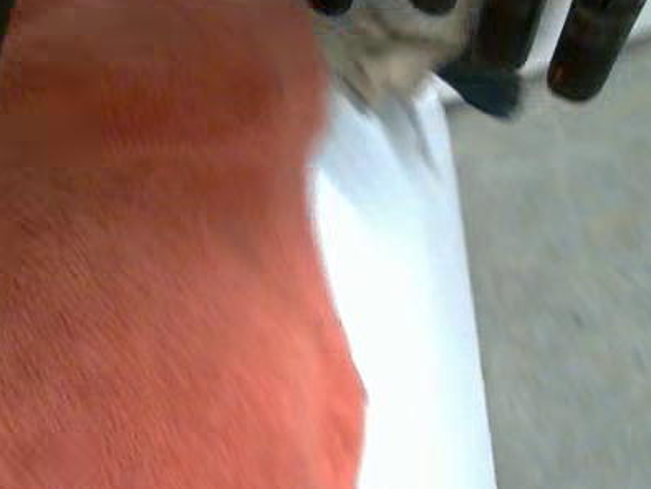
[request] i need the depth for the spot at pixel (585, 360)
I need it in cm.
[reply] roughly 61.9 cm
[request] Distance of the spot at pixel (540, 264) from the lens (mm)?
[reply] roughly 699 mm
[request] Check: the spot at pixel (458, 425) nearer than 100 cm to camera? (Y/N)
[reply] Y
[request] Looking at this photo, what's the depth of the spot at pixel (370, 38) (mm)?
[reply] roughly 407 mm
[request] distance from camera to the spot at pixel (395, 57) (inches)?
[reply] roughly 16.8 in
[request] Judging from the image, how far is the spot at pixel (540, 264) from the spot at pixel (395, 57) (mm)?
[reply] roughly 357 mm
